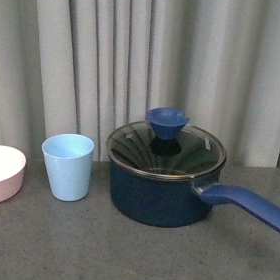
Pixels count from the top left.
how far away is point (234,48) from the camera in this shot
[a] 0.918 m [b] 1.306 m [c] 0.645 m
c

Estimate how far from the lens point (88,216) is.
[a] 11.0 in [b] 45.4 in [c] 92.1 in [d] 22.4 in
d

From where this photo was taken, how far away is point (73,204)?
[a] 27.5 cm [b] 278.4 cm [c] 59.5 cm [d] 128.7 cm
c

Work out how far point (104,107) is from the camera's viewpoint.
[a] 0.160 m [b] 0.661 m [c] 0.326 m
b

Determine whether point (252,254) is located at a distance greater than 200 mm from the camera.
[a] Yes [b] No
a

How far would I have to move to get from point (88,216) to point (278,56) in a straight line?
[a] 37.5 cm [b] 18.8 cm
a

